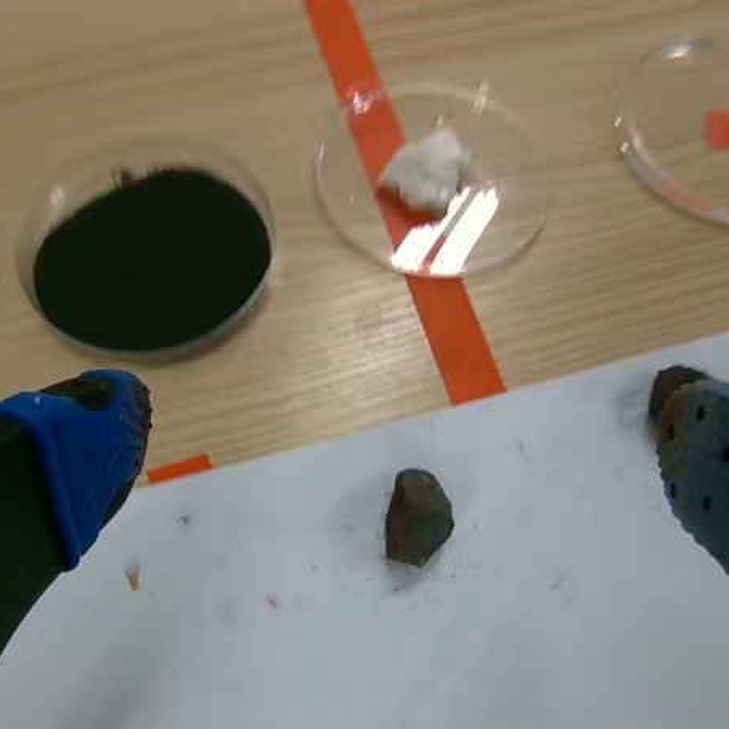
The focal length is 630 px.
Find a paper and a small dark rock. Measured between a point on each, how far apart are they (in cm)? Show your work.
Paper: pixel (344, 659), depth ≈ 18.5 cm
Small dark rock: pixel (419, 517), depth ≈ 17.9 cm
Difference in the image plane ≈ 4.8 cm
Depth difference = 18.5 − 17.9 = 0.6 cm
Straight-line distance = √(difference in the image plane² + depth difference²) = √(4.8² + 0.6²) = 4.8 cm
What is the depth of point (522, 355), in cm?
22.3
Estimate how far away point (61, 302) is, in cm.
21.8
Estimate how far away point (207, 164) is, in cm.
24.5
